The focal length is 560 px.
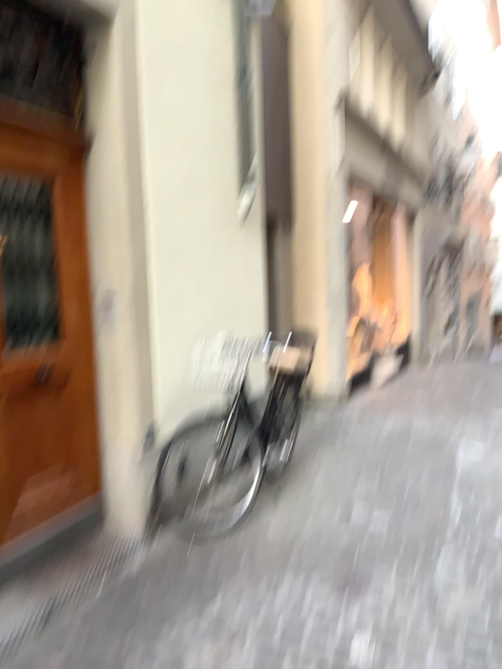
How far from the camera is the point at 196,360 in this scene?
11.8 feet

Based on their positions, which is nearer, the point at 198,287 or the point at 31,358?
the point at 31,358

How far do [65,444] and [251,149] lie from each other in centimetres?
271

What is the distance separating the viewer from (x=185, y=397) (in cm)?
361

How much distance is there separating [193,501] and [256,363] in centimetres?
128

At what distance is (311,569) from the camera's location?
9.55ft

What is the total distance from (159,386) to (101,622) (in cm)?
130

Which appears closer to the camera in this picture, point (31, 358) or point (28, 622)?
point (28, 622)

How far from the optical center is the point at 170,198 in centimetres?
343

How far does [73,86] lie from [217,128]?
121 cm

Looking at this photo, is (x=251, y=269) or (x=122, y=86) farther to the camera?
(x=251, y=269)

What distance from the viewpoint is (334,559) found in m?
3.02

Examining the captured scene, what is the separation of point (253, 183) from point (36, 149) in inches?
83.7

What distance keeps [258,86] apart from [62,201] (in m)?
2.31

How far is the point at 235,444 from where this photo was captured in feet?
14.4

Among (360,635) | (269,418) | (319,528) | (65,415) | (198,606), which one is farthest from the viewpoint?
(269,418)

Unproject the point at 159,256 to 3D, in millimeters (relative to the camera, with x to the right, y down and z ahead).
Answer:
(-552, -456, 3338)

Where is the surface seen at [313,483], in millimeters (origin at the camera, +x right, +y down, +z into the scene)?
(457, 1119, 4145)

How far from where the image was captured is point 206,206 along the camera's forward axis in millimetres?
3861

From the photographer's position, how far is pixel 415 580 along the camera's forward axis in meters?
2.80

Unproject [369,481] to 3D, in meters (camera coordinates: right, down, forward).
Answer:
(0.86, 1.09, 4.10)

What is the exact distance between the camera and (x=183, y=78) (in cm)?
354

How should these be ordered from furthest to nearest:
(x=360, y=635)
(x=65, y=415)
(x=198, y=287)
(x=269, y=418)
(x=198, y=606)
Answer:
(x=269, y=418) > (x=198, y=287) > (x=65, y=415) > (x=198, y=606) > (x=360, y=635)
